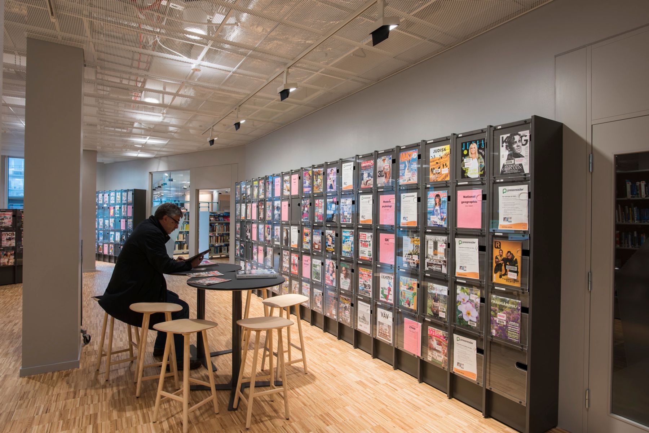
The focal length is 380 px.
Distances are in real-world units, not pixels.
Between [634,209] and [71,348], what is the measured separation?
5.65 m

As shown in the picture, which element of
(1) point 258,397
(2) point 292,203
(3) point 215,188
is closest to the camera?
(1) point 258,397

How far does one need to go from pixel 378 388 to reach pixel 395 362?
57cm

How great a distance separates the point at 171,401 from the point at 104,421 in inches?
22.3

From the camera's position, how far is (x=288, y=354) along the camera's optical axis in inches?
181

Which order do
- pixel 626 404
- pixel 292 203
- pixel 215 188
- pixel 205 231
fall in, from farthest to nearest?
1. pixel 205 231
2. pixel 215 188
3. pixel 292 203
4. pixel 626 404

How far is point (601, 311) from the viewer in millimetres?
3076

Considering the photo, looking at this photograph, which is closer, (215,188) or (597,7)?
(597,7)

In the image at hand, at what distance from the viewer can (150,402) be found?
3570mm

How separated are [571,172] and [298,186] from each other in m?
4.14

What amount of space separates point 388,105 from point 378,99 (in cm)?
25

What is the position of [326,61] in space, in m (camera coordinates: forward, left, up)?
(4.83, -0.02, 1.97)

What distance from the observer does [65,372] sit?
4.20 meters

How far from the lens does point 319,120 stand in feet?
22.5

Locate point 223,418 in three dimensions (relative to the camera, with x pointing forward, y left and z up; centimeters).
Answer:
(334, 89, -178)

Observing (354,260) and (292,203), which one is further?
(292,203)

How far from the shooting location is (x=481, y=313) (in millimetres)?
3496

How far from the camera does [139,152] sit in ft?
39.6

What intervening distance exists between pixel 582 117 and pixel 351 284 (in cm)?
322

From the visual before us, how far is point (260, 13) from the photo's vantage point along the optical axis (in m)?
3.76

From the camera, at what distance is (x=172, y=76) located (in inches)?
215

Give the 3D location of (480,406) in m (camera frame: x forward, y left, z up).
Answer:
(3.55, -1.46, -1.78)

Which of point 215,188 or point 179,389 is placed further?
point 215,188
